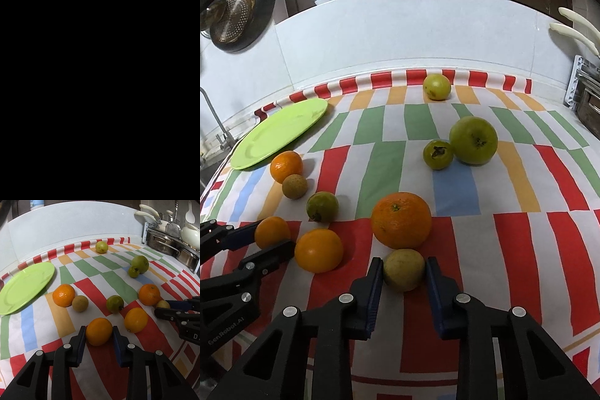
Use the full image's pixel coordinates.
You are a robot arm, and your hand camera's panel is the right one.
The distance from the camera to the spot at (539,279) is one hundred six millimetres.
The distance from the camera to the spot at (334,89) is three hundred sixty-three millimetres.
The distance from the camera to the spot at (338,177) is one hundred ninety-five millimetres.
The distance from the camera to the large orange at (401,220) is one hundred eighteen millimetres.
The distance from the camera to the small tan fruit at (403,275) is one hundred three millimetres.
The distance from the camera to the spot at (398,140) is two hundred twenty-four millimetres.
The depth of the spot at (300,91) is three hundred fifty-eight millimetres.
